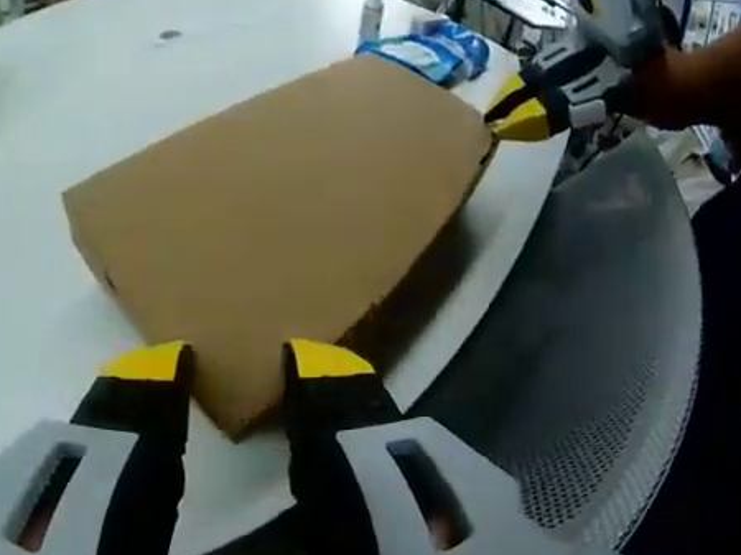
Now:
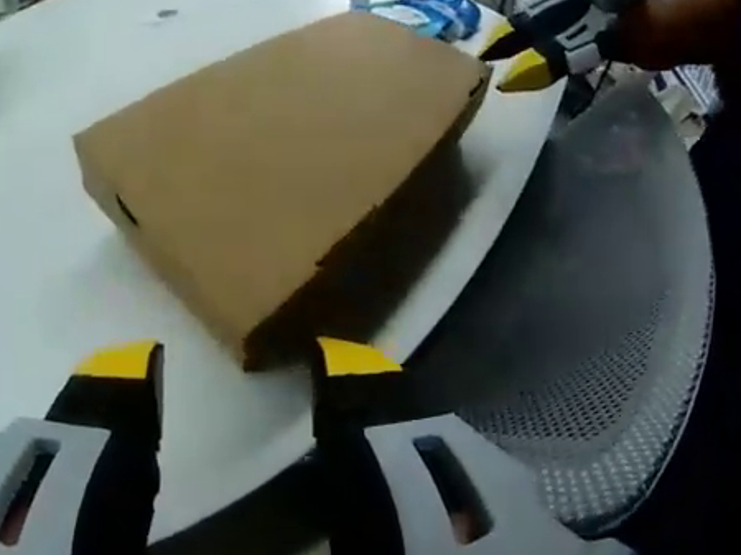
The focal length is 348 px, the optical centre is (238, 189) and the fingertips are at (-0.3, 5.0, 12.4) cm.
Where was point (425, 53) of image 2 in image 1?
[436, 109]
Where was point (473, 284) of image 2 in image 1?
[469, 342]
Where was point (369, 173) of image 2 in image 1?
[373, 252]
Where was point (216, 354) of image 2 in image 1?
[205, 421]
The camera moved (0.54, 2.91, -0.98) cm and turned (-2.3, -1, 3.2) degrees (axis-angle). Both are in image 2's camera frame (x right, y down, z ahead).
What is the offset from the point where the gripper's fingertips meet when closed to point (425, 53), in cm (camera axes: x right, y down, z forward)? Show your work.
Same point in image 1: (436, 109)
Lens distortion: too large to triangulate
Depth ≈ 24.5 cm
Right of the camera ≈ 15.6 cm
Down from the camera ≈ -11.4 cm
Offset = (right, down, depth) − fingertips = (15.6, -11.4, 24.5) − (-0.3, 5.0, 12.4) = (15.9, -16.4, 12.1) cm
If I closed now, would that point be between the fingertips? no
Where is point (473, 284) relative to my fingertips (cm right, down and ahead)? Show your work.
Same point in image 1: (469, 342)
Lens distortion: too large to triangulate
Depth ≈ 20.8 cm
Right of the camera ≈ 17.4 cm
Down from the camera ≈ 7.0 cm
Offset = (right, down, depth) − fingertips = (17.4, 7.0, 20.8) − (-0.3, 5.0, 12.4) = (17.7, 2.0, 8.4) cm
If I closed now, would that point be between the fingertips? no
